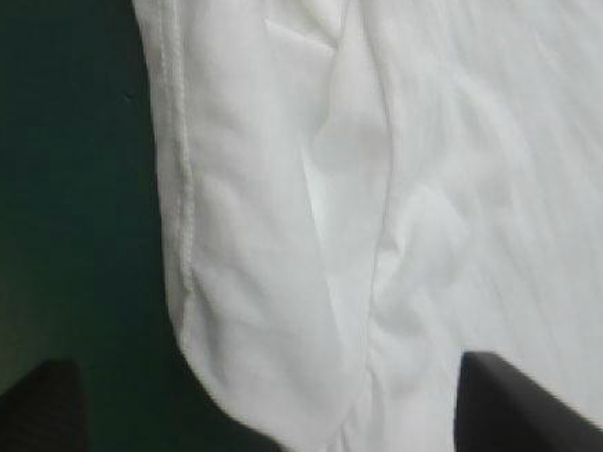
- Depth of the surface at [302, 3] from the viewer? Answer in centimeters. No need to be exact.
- about 24 cm
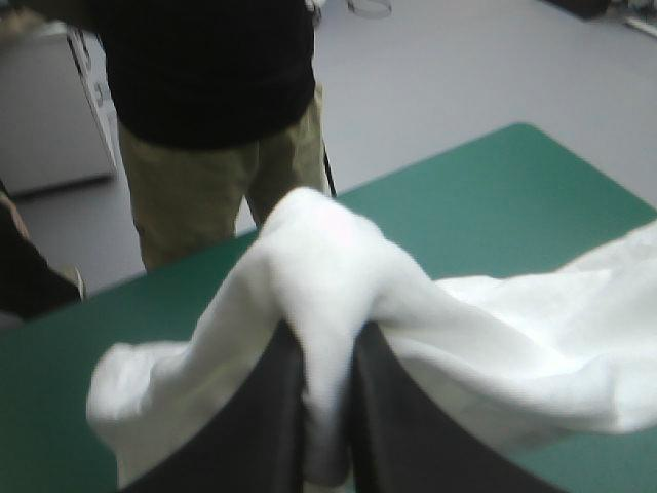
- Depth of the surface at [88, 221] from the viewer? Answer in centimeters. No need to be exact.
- about 176 cm
